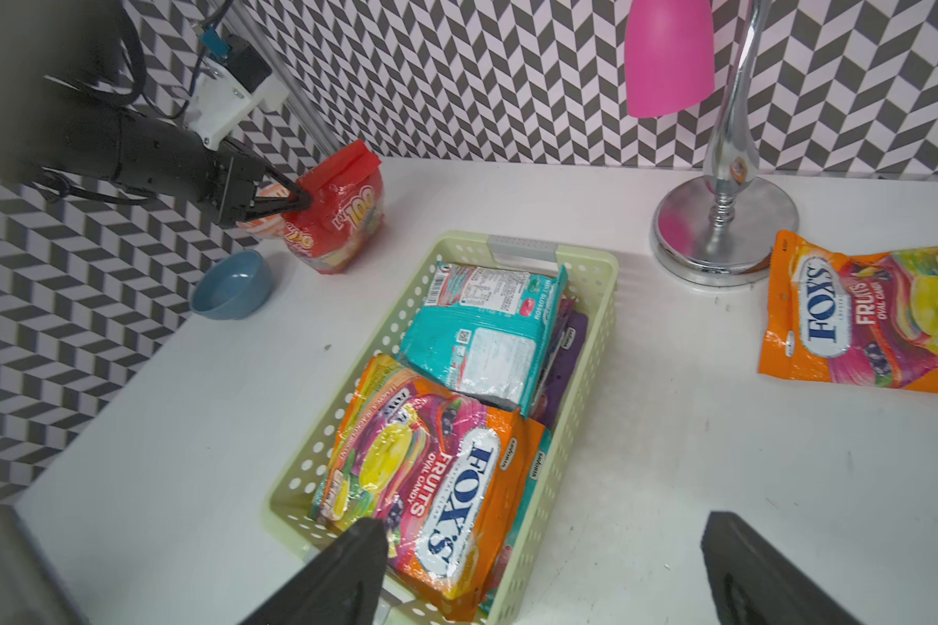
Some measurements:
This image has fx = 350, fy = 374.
Along the approach axis only, how far from the fingertips to the purple bag at pixel <571, 347>? Roughly 25.6 cm
By how much, and which way, is the purple bag at pixel <571, 347> off to the side of the gripper? 4.6 cm right
